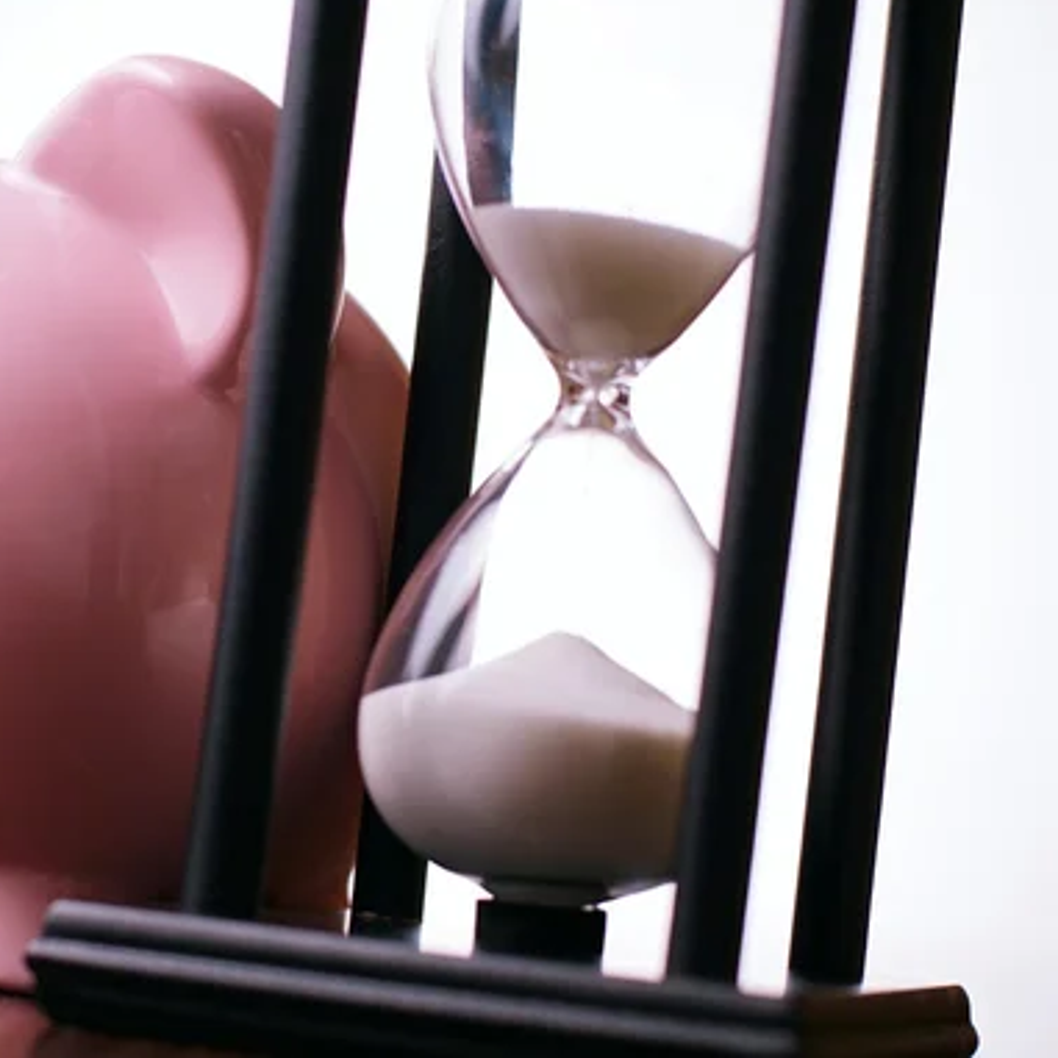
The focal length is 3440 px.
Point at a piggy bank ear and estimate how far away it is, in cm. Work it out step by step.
Pixel: (176, 187)
Edges: (120, 65), (234, 379)
Apparent size = sqrt((234 - 120)**2 + (379 - 65)**2) = 334 px
Real size ~ 4.7 cm
Depth = focal length * real size / apparent size = 3440 * 4.7 / 334 = 48.4 cm
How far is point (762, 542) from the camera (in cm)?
40.0
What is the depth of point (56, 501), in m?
0.46
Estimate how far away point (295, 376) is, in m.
0.43
